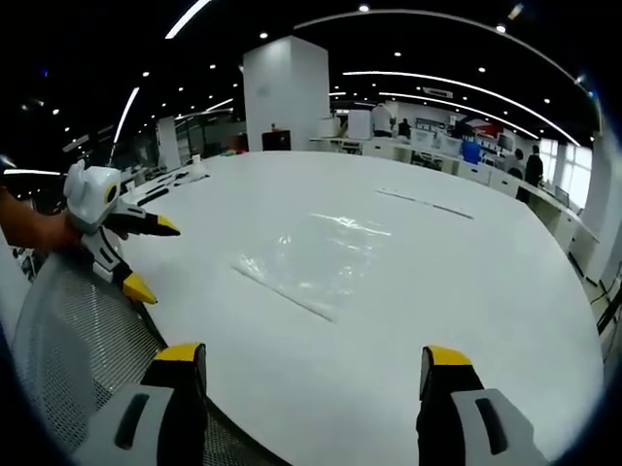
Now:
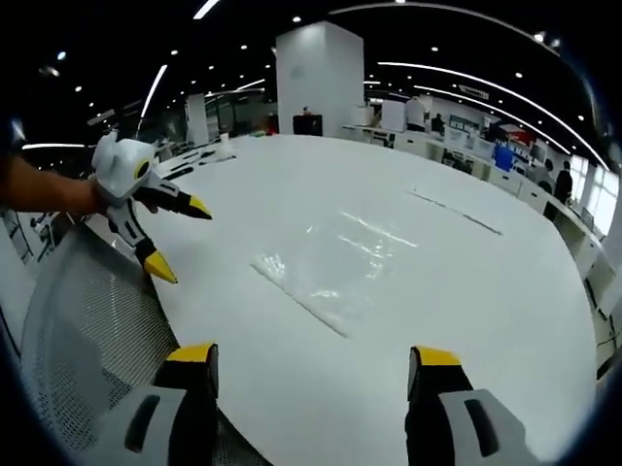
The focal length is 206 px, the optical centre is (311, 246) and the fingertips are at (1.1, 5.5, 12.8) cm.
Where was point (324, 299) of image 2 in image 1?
[308, 290]
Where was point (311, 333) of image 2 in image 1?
[298, 322]
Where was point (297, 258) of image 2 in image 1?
[277, 257]
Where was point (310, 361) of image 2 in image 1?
[301, 348]
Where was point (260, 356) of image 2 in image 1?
[250, 349]
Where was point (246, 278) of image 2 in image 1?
[228, 279]
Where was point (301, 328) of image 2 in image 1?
[288, 318]
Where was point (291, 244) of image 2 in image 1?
[268, 245]
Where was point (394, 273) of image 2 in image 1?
[373, 261]
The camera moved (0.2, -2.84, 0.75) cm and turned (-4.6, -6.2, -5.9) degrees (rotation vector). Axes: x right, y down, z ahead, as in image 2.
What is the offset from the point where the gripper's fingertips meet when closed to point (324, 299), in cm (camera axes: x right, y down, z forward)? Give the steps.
Match in image 1: (308, 290)
Lens distortion: small
With the camera's turn undone = (308, 290) rotated by (4.6, 6.2, 5.9) degrees = (327, 274)
Disparity in y = 274 - 299 = -25 px
Pixels from centre = 274 - 246 = 28 px
Depth = (focal length · move down - pixels from centre · move ahead) / disparity = (206 · (-2.84) - 28 · 0.75) / (-25) = (-585.04 - 21) / (-25) = -606.04 / (-25) = 24.2 cm
Right of the camera ≈ 1.6 cm
Down from the camera ≈ 6.4 cm
Offset = (right, down, depth) - fingertips = (1.6, 6.4, 24.2) - (1.1, 5.5, 12.8) = (0.5, 0.9, 11.4) cm
If I closed now, would that point be between the fingertips? no
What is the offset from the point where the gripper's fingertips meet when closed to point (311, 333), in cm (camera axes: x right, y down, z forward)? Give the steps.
Match in image 1: (298, 322)
Lens distortion: too large to triangulate
Depth by eye ≈ 20.0 cm
Right of the camera ≈ 0.0 cm
Down from the camera ≈ 9.0 cm
Offset = (right, down, depth) - fingertips = (0.0, 9.0, 20.0) - (1.1, 5.5, 12.8) = (-1.1, 3.5, 7.2) cm
If I closed now, would that point be between the fingertips? no
